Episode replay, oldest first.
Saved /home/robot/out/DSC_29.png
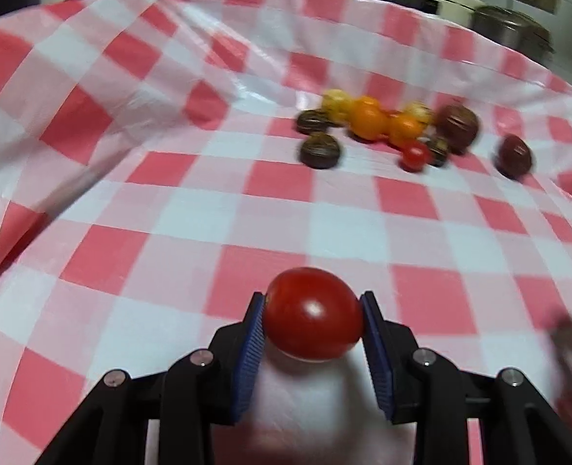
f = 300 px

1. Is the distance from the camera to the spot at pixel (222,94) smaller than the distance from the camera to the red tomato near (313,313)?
no
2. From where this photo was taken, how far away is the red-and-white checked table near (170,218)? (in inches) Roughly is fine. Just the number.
8
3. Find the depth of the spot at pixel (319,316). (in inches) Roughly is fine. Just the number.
4
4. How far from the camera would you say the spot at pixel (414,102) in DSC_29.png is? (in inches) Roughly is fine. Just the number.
14
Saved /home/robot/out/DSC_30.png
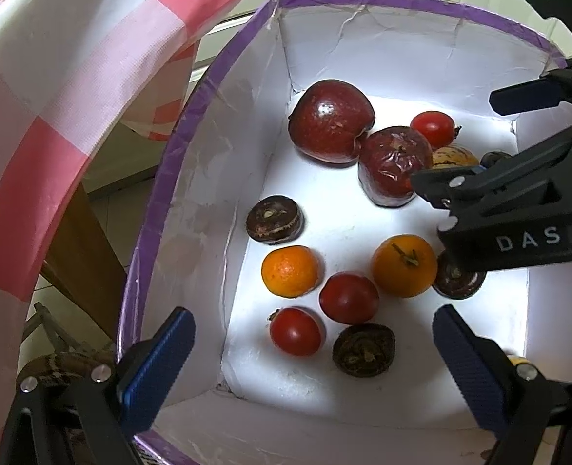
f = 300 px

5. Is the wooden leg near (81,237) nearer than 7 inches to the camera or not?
yes
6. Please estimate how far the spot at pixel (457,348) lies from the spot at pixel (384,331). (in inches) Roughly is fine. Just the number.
4
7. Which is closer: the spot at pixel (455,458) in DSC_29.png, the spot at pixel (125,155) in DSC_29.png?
spot at pixel (455,458) in DSC_29.png
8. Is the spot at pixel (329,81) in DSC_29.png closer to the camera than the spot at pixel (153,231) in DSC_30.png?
no
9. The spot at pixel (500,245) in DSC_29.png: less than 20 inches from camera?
yes
